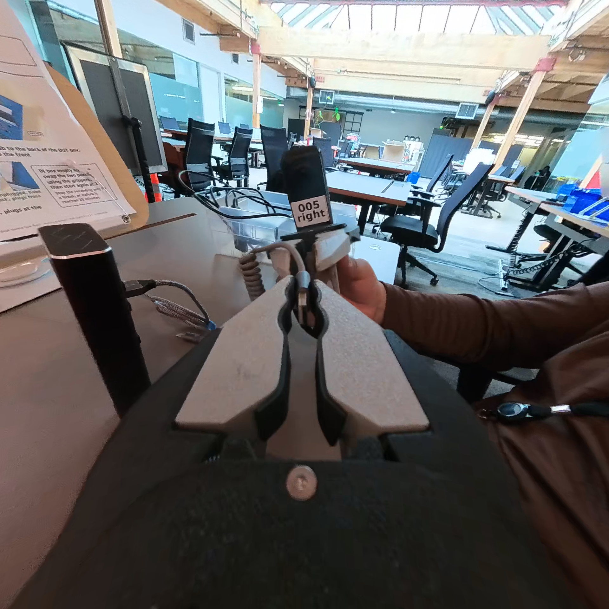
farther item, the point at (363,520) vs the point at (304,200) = point at (304,200)
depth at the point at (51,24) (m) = 4.51
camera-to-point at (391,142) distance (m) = 4.33
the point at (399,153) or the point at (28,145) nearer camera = point at (28,145)
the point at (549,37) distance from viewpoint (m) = 4.41
